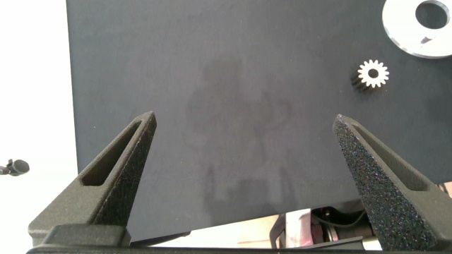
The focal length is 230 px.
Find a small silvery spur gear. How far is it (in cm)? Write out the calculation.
Pixel: (371, 77)
Edge pixels: (370, 60), (370, 87)
Span in the image = 87 - 60 = 27 px
Real span ≈ 4.1 cm
Depth = focal length · real span / span in the image = 230 · 4.1 / 27 = 34.9 cm
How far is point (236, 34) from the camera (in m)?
0.39
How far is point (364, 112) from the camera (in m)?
0.35
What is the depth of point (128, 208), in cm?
8.9
